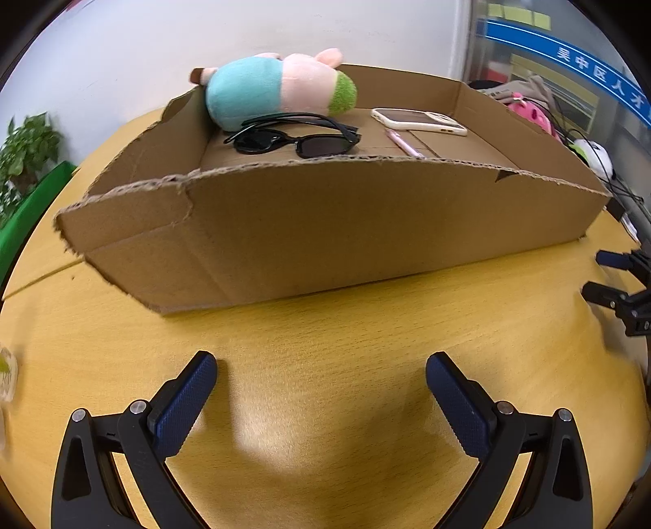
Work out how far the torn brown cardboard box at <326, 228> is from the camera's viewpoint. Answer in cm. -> 8.7 cm
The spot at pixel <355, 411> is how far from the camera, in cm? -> 9.9 cm
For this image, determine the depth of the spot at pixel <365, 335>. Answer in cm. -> 12.1 cm
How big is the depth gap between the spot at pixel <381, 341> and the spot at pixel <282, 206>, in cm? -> 4.6 cm
